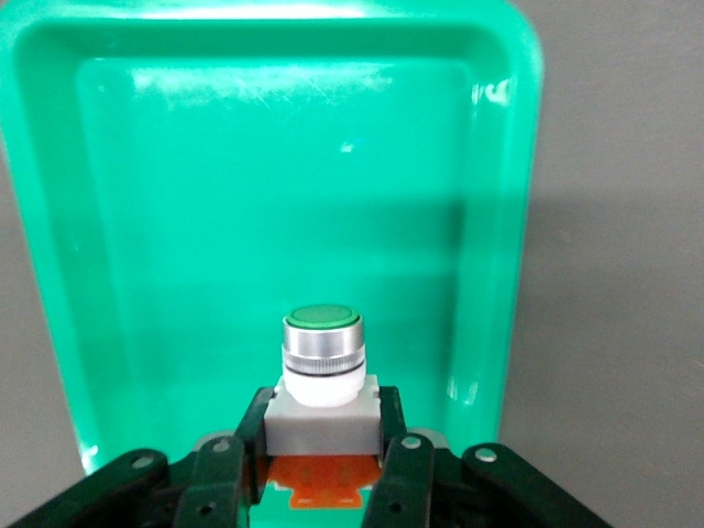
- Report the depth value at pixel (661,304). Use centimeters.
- approximately 26.6 cm
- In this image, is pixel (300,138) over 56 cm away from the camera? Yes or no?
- no
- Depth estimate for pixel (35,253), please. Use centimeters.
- approximately 23.3 cm
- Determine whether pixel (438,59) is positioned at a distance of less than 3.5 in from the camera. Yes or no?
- no
